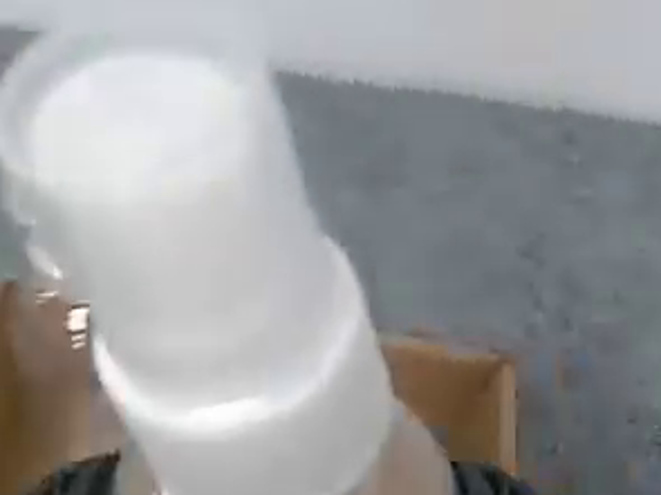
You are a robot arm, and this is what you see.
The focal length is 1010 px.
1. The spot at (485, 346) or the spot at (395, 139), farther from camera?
spot at (395, 139)
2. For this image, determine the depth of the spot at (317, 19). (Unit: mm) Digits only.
471
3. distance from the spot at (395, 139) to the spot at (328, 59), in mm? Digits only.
54
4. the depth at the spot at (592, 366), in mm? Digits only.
415
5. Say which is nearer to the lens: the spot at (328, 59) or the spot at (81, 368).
spot at (81, 368)
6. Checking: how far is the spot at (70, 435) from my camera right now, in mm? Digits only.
361
